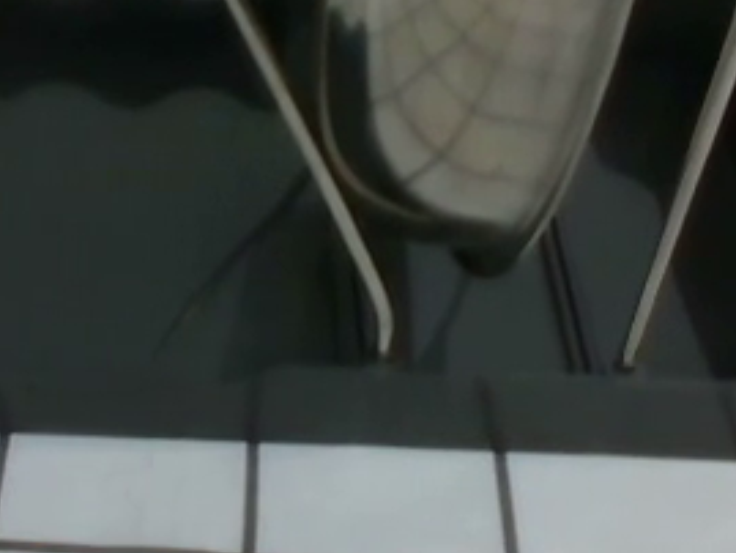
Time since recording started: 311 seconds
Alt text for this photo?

A blurry close-up of a shiny, curved object reflecting a grid pattern, between two thin rods above a row of pale tiles.

Depth of the spot at pixel column 463, row 381 from the viewer? A rough figure will do.

13 inches

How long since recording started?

It has been 311 seconds since recording started.

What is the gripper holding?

Can't tell; no gripper is clearly visible

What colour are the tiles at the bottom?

The tiles at the bottom are white or pale grey.

